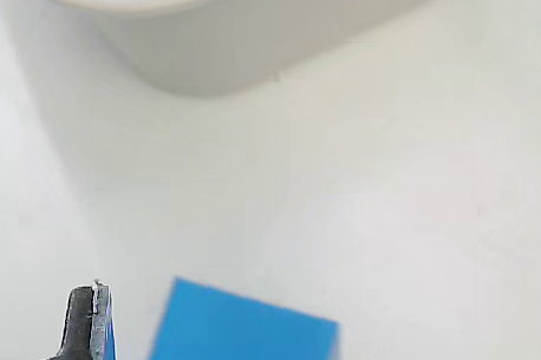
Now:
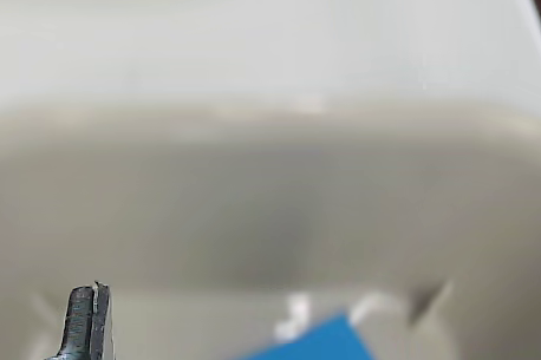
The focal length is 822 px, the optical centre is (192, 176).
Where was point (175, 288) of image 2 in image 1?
out of view
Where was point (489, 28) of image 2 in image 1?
out of view
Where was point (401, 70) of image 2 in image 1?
out of view
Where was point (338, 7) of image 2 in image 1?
out of view
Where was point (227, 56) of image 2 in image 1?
out of view
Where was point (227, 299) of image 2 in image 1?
out of view
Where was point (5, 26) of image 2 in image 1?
out of view
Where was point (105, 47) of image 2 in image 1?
out of view
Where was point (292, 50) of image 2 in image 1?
out of view
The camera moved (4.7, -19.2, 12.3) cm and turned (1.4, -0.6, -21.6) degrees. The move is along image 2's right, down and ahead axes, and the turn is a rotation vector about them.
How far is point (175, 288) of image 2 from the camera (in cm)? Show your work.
Match in image 1: out of view, so can't triangulate
Estimated depth ≈ 25.6 cm
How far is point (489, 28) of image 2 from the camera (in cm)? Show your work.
Match in image 1: out of view, so can't triangulate
Estimated depth ≈ 31.3 cm
